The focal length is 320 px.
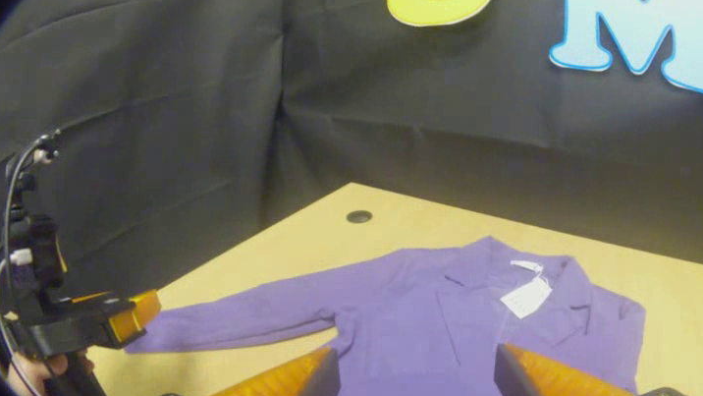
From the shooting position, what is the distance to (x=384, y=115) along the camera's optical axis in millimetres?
693

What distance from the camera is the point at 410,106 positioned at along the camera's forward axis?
2.096 ft

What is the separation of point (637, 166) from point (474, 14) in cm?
43.9

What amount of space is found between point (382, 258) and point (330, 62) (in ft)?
1.935

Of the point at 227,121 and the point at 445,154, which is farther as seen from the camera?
the point at 227,121

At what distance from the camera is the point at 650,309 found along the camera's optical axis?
10.40 inches

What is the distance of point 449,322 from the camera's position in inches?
13.00

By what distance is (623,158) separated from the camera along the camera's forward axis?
0.374 meters

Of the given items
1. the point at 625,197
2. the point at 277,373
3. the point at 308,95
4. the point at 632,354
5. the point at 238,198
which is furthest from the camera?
the point at 238,198

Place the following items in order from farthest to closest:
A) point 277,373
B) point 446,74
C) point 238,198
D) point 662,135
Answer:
point 238,198
point 446,74
point 662,135
point 277,373

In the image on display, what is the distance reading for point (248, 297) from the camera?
410 mm

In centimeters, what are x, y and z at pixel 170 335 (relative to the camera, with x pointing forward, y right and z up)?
(34.0, -26.1, -20.3)

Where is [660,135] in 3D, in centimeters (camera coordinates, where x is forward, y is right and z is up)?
(31.1, 48.5, 12.8)

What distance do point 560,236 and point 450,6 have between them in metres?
0.558

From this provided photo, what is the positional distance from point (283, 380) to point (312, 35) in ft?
2.932

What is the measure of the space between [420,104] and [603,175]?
15.59 inches

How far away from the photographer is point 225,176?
3.046ft

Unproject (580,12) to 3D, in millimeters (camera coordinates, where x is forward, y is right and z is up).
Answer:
(332, 357, 371)

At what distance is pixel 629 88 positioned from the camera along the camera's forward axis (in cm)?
32.4

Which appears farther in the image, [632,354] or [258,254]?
[258,254]

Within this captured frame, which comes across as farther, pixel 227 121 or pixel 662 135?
pixel 227 121

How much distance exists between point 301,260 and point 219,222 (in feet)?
1.932

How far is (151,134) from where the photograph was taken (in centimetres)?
75.9
